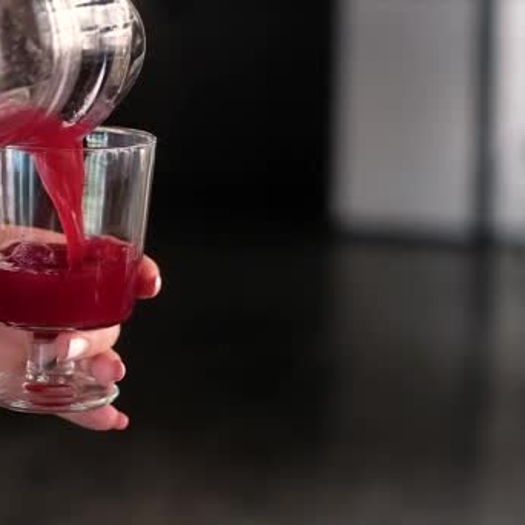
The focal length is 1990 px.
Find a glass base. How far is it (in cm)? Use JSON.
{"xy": [48, 393], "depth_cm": 81.6}
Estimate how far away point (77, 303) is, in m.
0.795
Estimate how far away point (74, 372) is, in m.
0.830
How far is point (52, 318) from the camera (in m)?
0.799
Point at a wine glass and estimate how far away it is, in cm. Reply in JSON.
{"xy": [57, 254], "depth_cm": 79.6}
